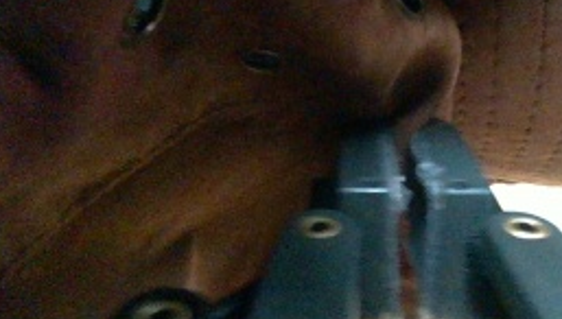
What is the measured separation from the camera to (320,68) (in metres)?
0.090

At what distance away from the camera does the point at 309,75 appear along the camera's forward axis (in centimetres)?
9.1

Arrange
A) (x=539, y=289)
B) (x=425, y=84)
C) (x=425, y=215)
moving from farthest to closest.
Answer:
1. (x=425, y=84)
2. (x=425, y=215)
3. (x=539, y=289)

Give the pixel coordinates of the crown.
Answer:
(147, 3)

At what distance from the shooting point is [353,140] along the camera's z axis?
0.095 m

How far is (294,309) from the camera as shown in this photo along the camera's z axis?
2.32 inches

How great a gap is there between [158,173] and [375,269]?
0.043 metres

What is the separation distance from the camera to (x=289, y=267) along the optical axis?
0.066m

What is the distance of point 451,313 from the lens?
80 millimetres

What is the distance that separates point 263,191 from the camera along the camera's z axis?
0.099 meters

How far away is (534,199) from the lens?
1.697 feet

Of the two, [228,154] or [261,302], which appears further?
[228,154]

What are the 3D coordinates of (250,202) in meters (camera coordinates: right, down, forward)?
(-0.006, 0.009, 0.099)

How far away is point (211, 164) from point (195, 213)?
0.033ft

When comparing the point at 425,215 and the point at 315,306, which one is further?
the point at 425,215

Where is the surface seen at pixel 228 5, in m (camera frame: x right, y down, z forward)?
(-0.009, -0.027, 0.083)

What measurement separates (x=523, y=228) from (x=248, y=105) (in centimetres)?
5.5
